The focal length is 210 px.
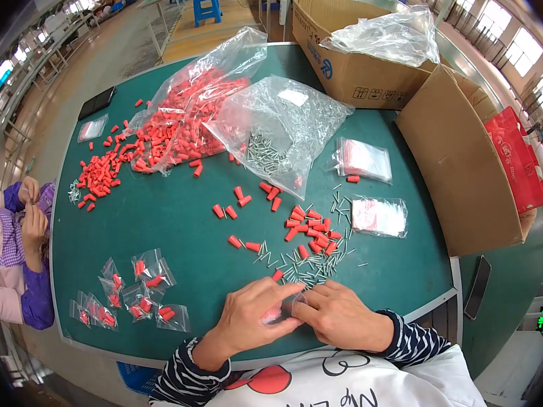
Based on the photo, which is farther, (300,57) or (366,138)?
(300,57)

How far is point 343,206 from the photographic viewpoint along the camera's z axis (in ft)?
1.155

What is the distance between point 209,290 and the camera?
30.5cm

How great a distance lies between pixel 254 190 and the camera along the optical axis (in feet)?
1.175

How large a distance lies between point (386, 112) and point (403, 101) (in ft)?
0.191

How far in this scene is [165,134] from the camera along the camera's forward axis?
15.10 inches

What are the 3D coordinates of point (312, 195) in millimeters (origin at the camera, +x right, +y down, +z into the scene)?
(72, -13, 361)

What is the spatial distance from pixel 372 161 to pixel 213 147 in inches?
12.10

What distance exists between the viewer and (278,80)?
0.406 metres

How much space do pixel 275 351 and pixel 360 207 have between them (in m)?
0.288

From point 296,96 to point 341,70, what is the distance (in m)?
0.111

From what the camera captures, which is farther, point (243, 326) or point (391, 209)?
point (391, 209)

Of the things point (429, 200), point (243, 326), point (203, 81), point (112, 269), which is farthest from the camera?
point (203, 81)

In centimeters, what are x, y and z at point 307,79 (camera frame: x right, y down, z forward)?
(9.1, -32.4, 46.7)

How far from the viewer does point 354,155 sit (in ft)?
1.194

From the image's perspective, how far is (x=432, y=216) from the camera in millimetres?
348

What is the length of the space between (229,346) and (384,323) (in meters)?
0.205

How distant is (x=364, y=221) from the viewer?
1.101ft

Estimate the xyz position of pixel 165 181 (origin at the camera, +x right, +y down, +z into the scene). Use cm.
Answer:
(-20.5, -4.3, 36.6)

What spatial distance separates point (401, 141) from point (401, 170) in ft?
0.264

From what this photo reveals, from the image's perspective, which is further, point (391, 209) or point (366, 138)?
point (366, 138)

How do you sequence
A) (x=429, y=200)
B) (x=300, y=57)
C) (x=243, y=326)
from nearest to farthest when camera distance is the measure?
(x=243, y=326) → (x=429, y=200) → (x=300, y=57)

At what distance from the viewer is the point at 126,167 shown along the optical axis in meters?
0.375
